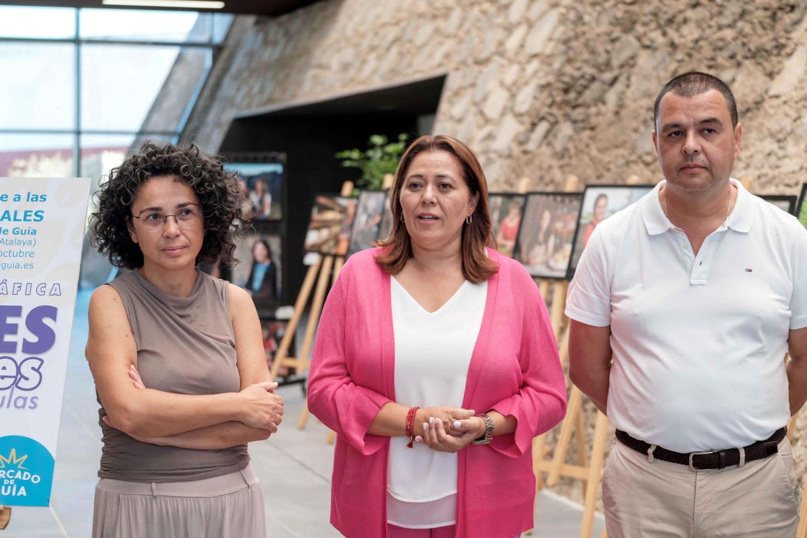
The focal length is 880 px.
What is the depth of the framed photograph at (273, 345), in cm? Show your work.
Endpoints: (269, 320), (269, 368)
Actual size ≈ 38.0 cm
Size in pixels = 368 - 320 = 48 px
Distance from the camera = focal length × actual size / size in pixels = 880 × 38.0 / 48 = 696.7 cm
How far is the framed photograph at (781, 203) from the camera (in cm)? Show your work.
Endpoints: (758, 196), (796, 197)
Actual size ≈ 14.1 cm
Size in pixels = √((796 - 758)² + (197 - 196)²) = 38 px
Distance from the camera = focal length × actual size / size in pixels = 880 × 14.1 / 38 = 326.5 cm
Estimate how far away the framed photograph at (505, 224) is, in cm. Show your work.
Endpoints: (515, 193), (508, 256)
Actual size ≈ 33.6 cm
Size in pixels = √((515 - 508)² + (256 - 193)²) = 63 px
Distance from the camera = focal length × actual size / size in pixels = 880 × 33.6 / 63 = 469.3 cm
